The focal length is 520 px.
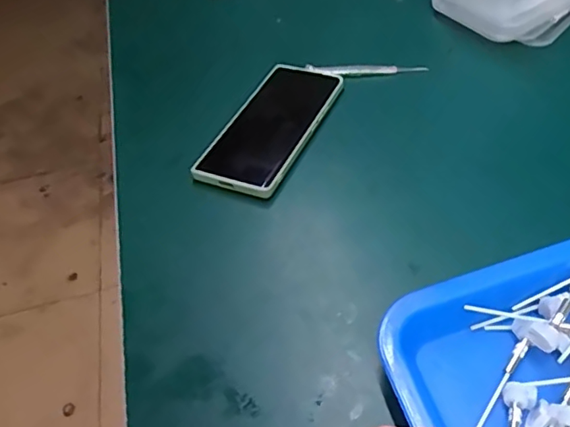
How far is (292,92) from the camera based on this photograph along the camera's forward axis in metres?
0.48

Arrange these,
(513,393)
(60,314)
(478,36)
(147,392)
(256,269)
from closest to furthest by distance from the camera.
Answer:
1. (513,393)
2. (147,392)
3. (256,269)
4. (478,36)
5. (60,314)

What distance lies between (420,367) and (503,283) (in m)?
0.08

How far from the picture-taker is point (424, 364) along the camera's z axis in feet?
1.02

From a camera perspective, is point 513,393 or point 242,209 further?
point 242,209

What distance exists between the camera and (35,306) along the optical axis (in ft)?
3.46

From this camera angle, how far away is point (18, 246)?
1098 mm

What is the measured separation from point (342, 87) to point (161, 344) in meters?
0.28

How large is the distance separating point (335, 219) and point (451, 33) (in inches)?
10.86

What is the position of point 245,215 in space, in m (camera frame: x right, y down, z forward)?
(-0.030, 0.002, 0.412)

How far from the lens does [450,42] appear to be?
53.6 cm

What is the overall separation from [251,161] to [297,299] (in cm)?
12.3

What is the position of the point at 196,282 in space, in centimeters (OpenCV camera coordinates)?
(-6.3, 5.0, 38.2)

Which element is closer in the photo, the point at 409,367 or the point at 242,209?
the point at 409,367

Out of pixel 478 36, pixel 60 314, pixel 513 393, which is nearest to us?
pixel 513 393

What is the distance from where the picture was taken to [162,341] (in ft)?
1.16

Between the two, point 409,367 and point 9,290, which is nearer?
point 409,367

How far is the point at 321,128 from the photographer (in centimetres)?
45.8

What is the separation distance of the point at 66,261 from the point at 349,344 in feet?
2.94

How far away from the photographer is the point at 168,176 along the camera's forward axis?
0.44 metres

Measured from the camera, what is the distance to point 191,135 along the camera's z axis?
454 mm

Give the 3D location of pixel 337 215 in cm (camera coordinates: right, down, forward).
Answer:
(4.1, 0.2, 39.8)

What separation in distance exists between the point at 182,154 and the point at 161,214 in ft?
0.17
